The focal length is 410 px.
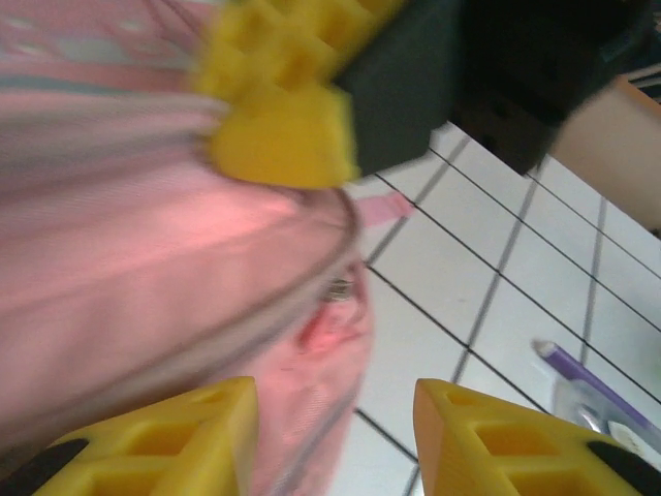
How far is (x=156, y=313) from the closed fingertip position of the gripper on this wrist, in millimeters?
48

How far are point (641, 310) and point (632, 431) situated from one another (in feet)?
0.600

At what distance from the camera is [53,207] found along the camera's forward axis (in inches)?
3.55

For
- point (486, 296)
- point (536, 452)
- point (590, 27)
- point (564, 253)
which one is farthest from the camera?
point (564, 253)

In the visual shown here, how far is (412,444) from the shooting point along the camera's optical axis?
251 millimetres

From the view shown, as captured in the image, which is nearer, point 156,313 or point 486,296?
point 156,313

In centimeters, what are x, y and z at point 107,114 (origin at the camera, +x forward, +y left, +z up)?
(8.8, 4.8, 2.9)

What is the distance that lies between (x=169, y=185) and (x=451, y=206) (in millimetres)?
347

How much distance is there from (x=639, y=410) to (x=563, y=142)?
398 mm

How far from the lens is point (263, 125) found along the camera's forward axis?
9.5 cm

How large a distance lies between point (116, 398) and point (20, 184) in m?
0.050

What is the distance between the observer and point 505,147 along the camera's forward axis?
12.8 centimetres

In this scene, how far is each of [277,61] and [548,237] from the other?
0.438 metres

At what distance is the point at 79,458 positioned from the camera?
0.196 ft

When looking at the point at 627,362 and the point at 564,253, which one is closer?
the point at 627,362

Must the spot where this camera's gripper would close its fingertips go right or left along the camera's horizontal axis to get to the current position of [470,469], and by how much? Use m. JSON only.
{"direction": "right", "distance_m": 0.020}

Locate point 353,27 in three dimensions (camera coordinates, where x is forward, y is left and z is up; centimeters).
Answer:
(9.1, -0.6, 5.0)

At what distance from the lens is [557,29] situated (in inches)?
3.86

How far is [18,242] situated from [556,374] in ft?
1.206

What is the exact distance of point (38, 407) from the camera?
81mm

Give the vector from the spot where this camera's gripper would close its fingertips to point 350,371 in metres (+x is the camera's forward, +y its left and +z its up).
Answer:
(0.083, -0.008, -0.018)

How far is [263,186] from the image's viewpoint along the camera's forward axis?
0.123 meters

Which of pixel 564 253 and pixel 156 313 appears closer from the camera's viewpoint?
pixel 156 313

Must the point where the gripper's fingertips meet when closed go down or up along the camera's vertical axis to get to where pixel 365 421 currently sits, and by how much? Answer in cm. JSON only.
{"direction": "down", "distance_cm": 7.0}

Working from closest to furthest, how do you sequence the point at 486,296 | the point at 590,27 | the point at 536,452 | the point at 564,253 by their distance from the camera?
the point at 536,452, the point at 590,27, the point at 486,296, the point at 564,253

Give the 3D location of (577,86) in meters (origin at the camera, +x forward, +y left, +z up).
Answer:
(0.101, -0.062, 0.041)

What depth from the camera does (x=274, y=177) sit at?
110 millimetres
